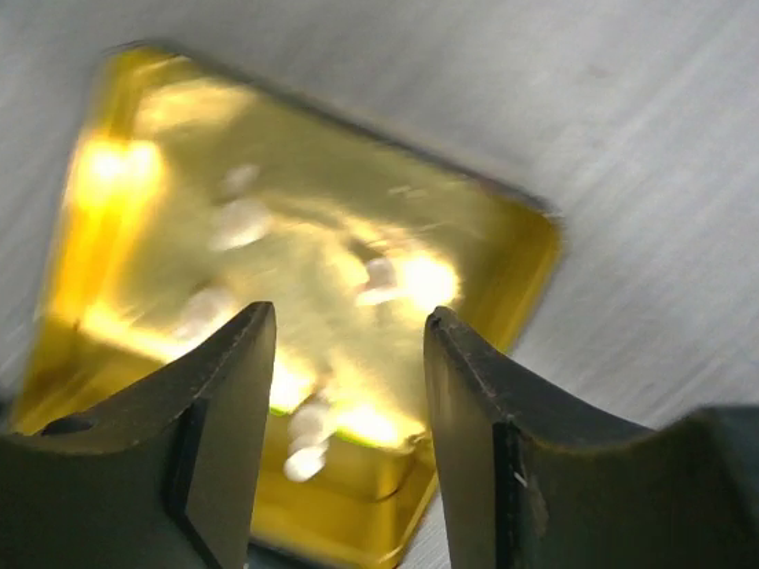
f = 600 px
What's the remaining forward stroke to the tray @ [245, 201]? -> 101 mm
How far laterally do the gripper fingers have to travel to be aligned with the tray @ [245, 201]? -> left: 46 mm
